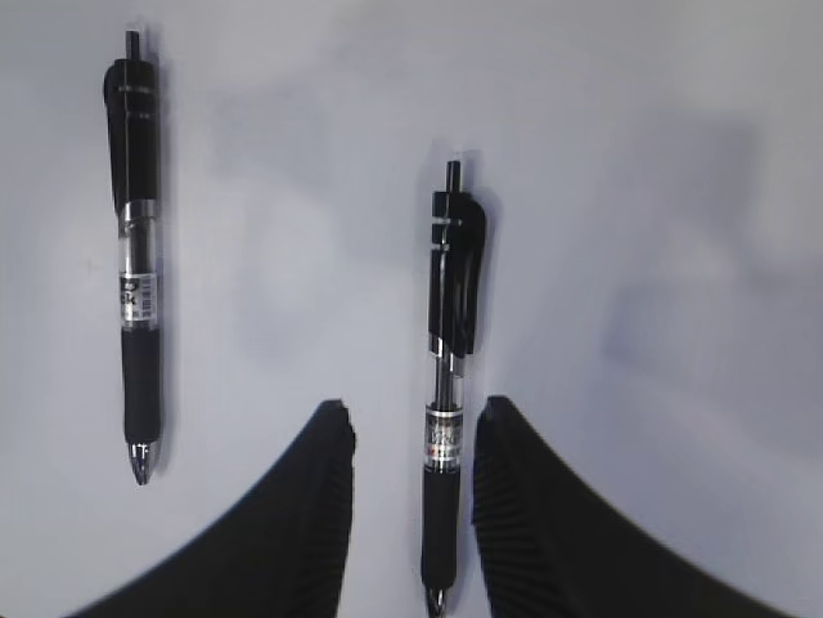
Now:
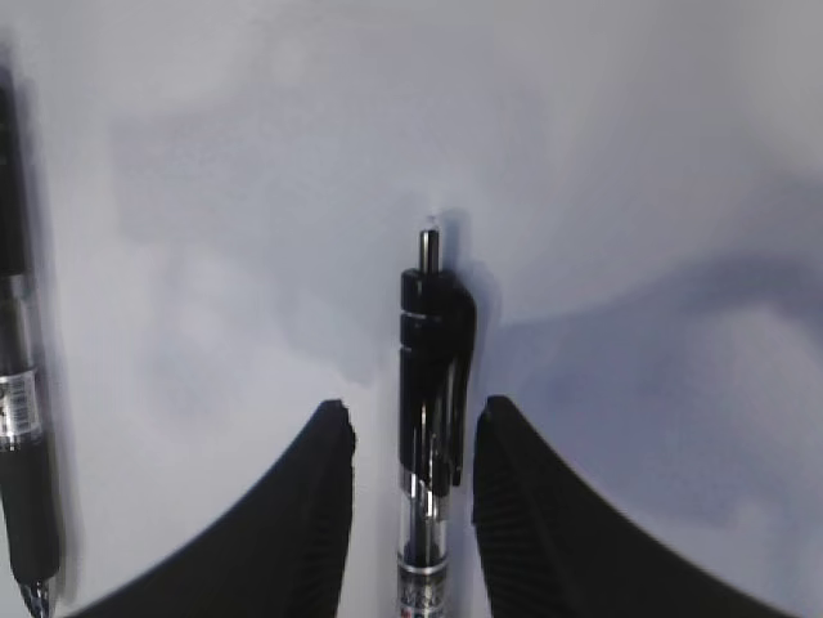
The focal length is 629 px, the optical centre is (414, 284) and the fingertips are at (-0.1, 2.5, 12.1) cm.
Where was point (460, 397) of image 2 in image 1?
[474, 283]
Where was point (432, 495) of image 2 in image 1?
[453, 355]
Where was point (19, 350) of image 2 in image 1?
[147, 258]
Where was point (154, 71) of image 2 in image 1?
[263, 51]
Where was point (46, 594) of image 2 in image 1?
[147, 455]
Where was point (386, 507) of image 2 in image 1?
[419, 372]
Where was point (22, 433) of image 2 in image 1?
[144, 319]
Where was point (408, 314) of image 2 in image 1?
[437, 221]
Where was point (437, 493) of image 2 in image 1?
[457, 355]
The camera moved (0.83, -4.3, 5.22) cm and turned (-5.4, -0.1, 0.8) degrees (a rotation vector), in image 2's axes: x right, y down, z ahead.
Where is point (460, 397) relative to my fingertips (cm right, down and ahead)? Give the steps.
In image 1: (474, 283)
Lens distortion: small
With the camera's turn undone = (474, 283) rotated by (5.4, 0.1, -0.8) degrees = (475, 223)
Disparity in y = 223 − 397 = -174 px
Pixels from centre = 223 − 284 = -61 px
Depth = (focal length × move down − pixels from centre × move ahead) / disparity = (629 × (-4.3) − (-61) × 5.22) / (-174) = (-2704.7 − (-318.42)) / (-174) = -2386.28 / (-174) = 13.7 cm
Right of the camera = (x − centre x) × depth / focal length = (460 − 414) × 13.7 / 629 = 1.0 cm
Down from the camera = (y − centre y) × depth / focal length = (397 − 284) × 13.7 / 629 = 2.5 cm
From the fingertips = (right, down, depth) − fingertips = (1.0, 2.5, 13.7) − (-0.1, 2.5, 12.1) = (1.1, 0.0, 1.6) cm
Between the fingers? maybe
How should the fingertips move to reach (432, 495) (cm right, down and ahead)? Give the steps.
In image 1: (453, 355)
Lens distortion: small
With the camera's turn undone = (453, 355) rotated by (5.4, 0.1, -0.8) degrees = (454, 295)
Disparity in y = 295 − 495 = -200 px
Pixels from centre = 295 − 284 = 11 px
Depth = (focal length × move down − pixels from centre × move ahead) / disparity = (629 × (-4.3) − 11 × 5.22) / (-200) = (-2704.7 − 57.42) / (-200) = -2762.12 / (-200) = 13.8 cm
Right of the camera = (x − centre x) × depth / focal length = (432 − 414) × 13.8 / 629 = 0.4 cm
Down from the camera = (y − centre y) × depth / focal length = (495 − 284) × 13.8 / 629 = 4.6 cm
From the fingertips = (right, down, depth) − fingertips = (0.4, 4.6, 13.8) − (-0.1, 2.5, 12.1) = (0.5, 2.1, 1.7) cm
Between the fingers? no
